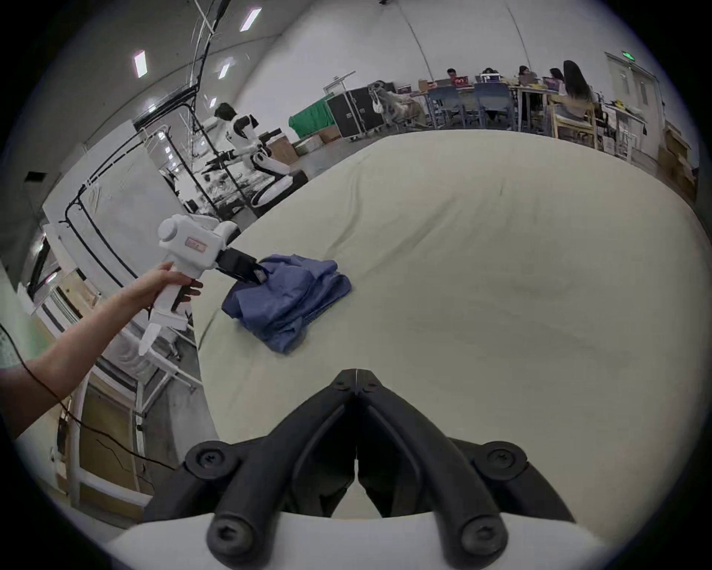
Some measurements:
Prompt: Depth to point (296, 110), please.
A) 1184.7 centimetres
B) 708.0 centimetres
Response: B

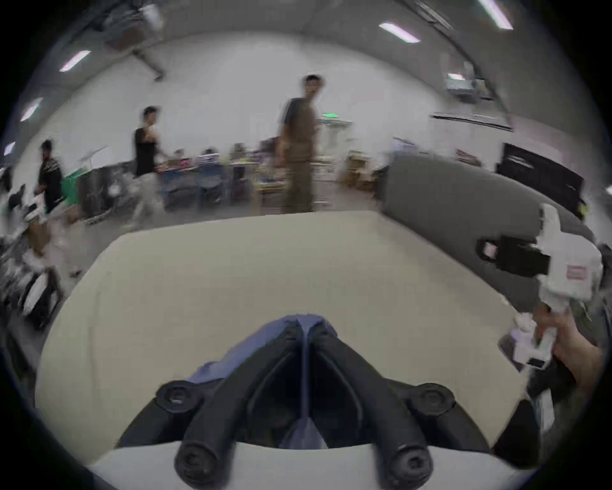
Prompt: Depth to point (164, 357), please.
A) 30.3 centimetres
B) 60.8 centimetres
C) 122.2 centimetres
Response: A

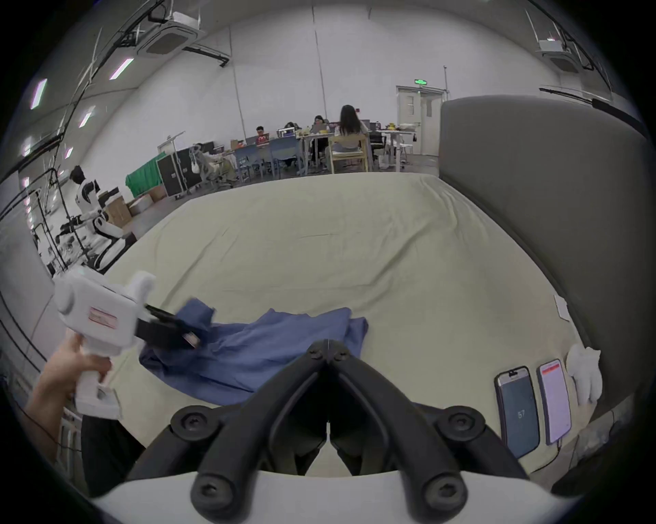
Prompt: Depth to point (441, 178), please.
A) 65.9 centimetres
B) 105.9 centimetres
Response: B

